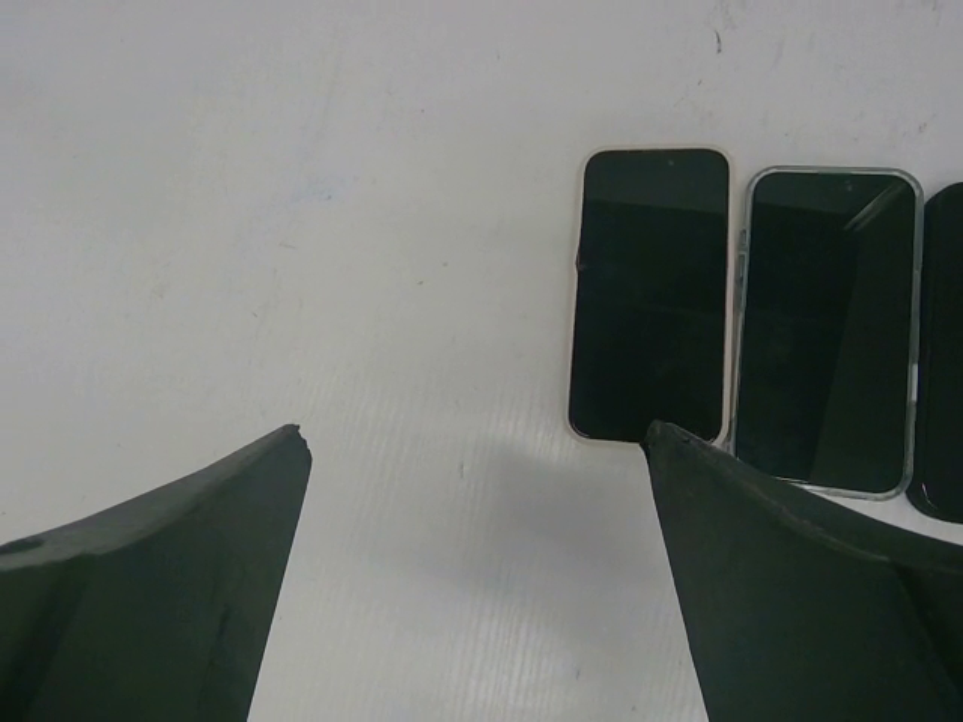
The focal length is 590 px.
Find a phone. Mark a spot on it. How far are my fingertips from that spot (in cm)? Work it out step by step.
Where the fingertips would meet: pixel (477, 438), depth: about 14.9 cm
Phone: pixel (653, 241), depth: about 28.6 cm
Ahead = object depth - fingertip depth = 28.6 - 14.9 = 13.7 cm
Right of the fingertips: about 8.5 cm
Down from the fingertips: about -8.0 cm
Straight-line distance = sqrt(ahead^2 + right^2 + down^2) = sqrt(13.7^2 + 8.5^2 + (-8.0)^2) = 18.0 cm
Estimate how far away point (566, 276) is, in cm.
29.9
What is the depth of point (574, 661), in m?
0.270
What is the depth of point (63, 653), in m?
0.064
